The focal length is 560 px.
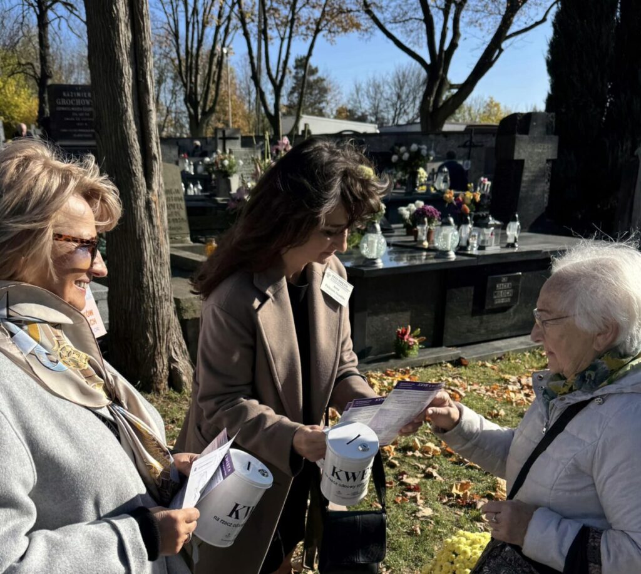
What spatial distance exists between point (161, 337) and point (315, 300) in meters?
2.81

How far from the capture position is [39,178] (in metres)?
1.36

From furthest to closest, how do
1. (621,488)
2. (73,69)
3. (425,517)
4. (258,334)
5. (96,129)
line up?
(73,69)
(96,129)
(425,517)
(258,334)
(621,488)

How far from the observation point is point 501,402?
5.23 meters

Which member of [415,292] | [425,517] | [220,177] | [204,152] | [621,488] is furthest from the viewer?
[204,152]

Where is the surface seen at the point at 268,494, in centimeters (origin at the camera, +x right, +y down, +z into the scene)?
(-19, 78, 211)

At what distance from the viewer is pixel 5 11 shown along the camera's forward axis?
19.3 meters

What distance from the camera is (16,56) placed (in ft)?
90.7

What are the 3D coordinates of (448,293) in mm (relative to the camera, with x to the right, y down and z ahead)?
(1413, 69, 6199)

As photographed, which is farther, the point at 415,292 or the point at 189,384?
the point at 415,292

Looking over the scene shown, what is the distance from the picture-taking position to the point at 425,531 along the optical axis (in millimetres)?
3383

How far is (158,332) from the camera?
4.66m

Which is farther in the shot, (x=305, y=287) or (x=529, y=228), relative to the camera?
(x=529, y=228)

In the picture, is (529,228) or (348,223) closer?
(348,223)

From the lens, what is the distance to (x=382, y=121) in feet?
205

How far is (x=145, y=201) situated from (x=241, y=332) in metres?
2.81

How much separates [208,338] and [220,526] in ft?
2.38

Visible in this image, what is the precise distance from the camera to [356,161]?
213 cm

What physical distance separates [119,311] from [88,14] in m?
2.25

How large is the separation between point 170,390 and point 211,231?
8.31 m

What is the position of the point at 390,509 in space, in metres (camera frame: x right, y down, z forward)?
(0.45, 1.42, 3.59)

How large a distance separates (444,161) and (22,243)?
58.0 feet

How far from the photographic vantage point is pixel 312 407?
2215 mm
